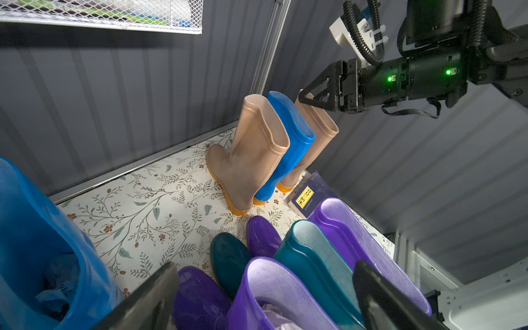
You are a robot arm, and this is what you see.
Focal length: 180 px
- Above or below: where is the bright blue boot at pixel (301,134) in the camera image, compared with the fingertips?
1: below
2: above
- 2
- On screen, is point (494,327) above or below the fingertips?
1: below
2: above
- 1
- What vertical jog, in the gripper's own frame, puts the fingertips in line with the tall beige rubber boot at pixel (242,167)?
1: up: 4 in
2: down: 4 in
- 2
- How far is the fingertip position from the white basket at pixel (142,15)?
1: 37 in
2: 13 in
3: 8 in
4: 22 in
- 2
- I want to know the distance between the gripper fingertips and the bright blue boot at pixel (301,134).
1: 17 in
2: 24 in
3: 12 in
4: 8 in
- 3
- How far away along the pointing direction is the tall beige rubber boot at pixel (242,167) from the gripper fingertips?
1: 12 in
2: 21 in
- 1
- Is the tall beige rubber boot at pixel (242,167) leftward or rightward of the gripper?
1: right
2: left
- 2
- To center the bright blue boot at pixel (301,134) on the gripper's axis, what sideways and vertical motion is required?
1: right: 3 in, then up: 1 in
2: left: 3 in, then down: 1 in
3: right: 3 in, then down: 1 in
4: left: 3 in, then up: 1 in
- 3
